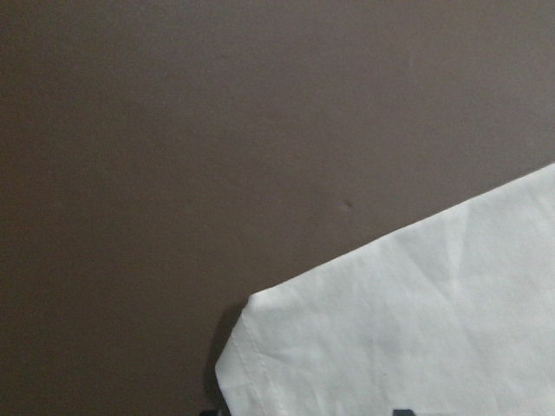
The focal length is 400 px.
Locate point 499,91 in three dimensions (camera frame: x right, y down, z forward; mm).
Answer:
(101, -54, 183)

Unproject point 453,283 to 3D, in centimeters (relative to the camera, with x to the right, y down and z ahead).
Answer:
(7.3, 3.0, 16.7)

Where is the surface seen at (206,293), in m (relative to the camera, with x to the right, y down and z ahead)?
(-0.030, 0.034, 0.168)

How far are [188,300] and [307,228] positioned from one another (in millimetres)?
58

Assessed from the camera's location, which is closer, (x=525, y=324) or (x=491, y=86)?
(x=525, y=324)

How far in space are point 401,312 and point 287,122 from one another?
0.312 ft

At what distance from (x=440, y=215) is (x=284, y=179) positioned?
0.069 meters

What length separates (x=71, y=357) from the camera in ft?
0.536

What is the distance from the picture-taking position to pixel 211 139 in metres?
0.180

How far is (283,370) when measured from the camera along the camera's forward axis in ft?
0.524

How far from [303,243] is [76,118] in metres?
0.117

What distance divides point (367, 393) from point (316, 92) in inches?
5.13

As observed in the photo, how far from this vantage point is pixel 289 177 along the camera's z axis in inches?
6.96

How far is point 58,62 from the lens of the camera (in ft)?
0.617

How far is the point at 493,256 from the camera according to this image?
0.169 meters

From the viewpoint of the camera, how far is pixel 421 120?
0.181 m

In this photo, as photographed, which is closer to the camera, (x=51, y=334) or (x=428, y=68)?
(x=51, y=334)

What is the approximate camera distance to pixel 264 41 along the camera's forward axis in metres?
0.189

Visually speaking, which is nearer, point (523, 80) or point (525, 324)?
point (525, 324)

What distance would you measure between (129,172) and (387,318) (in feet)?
0.414

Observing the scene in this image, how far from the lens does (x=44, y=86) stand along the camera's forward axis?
18.6 centimetres
